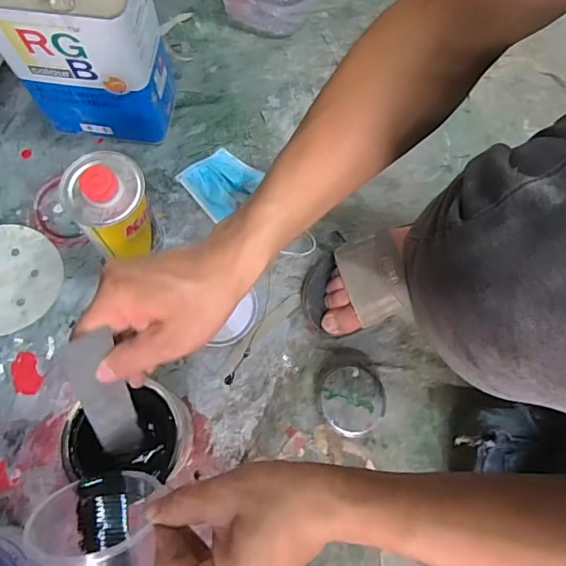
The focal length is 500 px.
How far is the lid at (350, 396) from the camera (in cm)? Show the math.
Opposite edges: (350, 362), (350, 438)
True size ~ 9.0 cm
Apparent size = 438 - 362 = 76 px
Depth = focal length * true size / apparent size = 500 * 9.0 / 76 = 59.2 cm
